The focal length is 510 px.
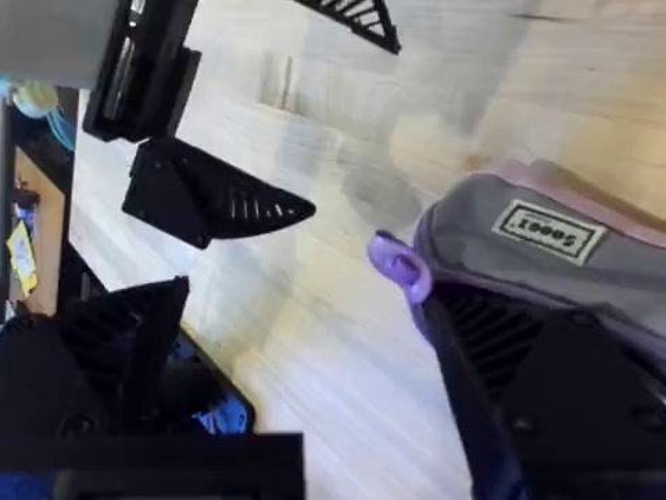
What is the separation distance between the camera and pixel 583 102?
27.1cm

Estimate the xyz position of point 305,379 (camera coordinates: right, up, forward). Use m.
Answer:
(-0.024, -0.114, 0.448)

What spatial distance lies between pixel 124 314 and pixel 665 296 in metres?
0.21

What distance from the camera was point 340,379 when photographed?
415mm

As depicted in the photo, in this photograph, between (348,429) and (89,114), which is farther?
(348,429)

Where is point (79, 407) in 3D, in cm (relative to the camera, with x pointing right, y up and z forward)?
(-5.6, -3.5, 10.9)

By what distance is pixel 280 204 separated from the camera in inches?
11.32

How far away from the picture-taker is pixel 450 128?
0.33 meters

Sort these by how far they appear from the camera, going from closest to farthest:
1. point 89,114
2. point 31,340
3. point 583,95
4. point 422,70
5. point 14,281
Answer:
point 31,340
point 89,114
point 583,95
point 422,70
point 14,281

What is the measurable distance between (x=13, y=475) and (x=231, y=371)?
0.46 metres

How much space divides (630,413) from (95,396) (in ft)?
0.38

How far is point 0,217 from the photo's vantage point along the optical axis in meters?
1.99

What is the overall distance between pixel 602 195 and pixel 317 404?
11.01 inches

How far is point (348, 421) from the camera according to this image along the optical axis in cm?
41.1

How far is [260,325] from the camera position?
1.621ft

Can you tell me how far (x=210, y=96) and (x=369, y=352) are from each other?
32.9 cm

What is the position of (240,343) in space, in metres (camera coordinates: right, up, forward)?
(-0.096, -0.097, 0.524)

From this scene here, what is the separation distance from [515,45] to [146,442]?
0.944 ft

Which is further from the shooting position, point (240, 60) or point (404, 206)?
point (240, 60)

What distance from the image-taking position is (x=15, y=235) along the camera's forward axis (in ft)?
5.85

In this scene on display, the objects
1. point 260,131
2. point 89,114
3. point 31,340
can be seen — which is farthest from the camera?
point 260,131

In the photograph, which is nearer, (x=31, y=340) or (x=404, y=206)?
(x=31, y=340)

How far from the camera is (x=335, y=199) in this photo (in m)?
0.41
